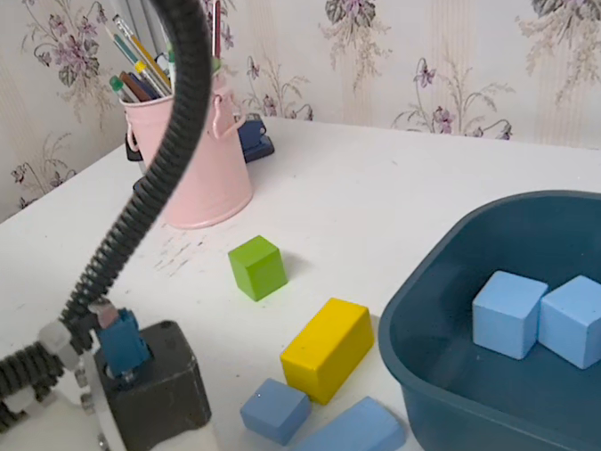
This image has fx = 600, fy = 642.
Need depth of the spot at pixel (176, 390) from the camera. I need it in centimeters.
Approx. 18.3 cm.
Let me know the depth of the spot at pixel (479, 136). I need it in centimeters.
Approx. 63.7 cm.
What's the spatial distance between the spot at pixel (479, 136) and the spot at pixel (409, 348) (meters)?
Approx. 0.359 m.
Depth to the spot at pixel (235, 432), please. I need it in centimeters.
Approx. 34.6 cm.
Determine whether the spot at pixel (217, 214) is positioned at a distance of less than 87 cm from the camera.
Yep.
